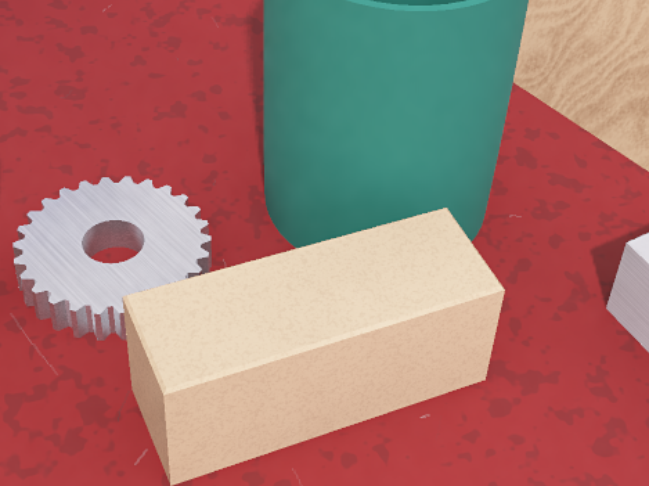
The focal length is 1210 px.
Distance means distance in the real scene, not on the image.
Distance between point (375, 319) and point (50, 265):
86 mm
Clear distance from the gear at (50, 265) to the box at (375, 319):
15 mm
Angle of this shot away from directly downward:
45 degrees
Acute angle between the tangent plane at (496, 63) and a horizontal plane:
90 degrees
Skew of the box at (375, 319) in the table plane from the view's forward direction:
64 degrees
